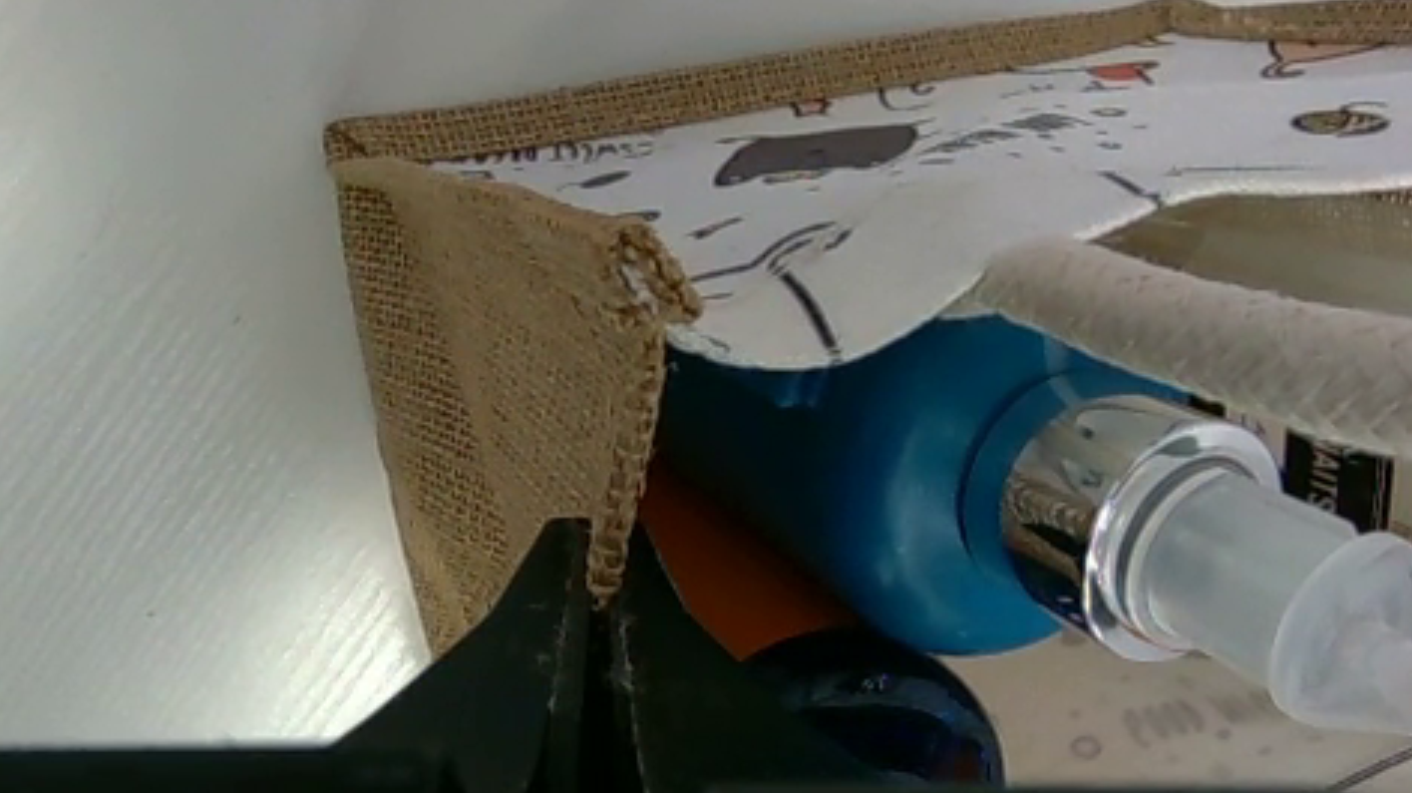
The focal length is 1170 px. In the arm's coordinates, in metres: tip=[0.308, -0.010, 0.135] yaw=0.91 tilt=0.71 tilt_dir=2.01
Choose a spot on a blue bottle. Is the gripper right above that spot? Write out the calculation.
Blue bottle: at (866, 465)
Where the gripper would land: (403, 361)
Gap right in the picture ≈ 0.028 m
Gap up in the picture ≈ 0.013 m (as if seen from straight overhead; perspective puts the point's pixel below the landing spot)
Picture right, in the arm's axes = (cos(yaw), sin(yaw)) = (cos(0.91), sin(0.91)) = (0.614, 0.790)
Picture up, in the arm's axes = (-sin(yaw), cos(yaw)) = (-0.790, 0.614)
Move = gap right × picture right + gap up × picture up = 0.028 × (0.614, 0.790) + 0.013 × (-0.790, 0.614) = (0.007, 0.030) m
Target = tip + move = (0.308, -0.010) + (0.007, 0.030) = (0.315, 0.020) m
Distance to move = √(0.007² + 0.030²) = 0.031 m
Lined up (within 0.02 m)? 0.031 ≥ 0.02, so no
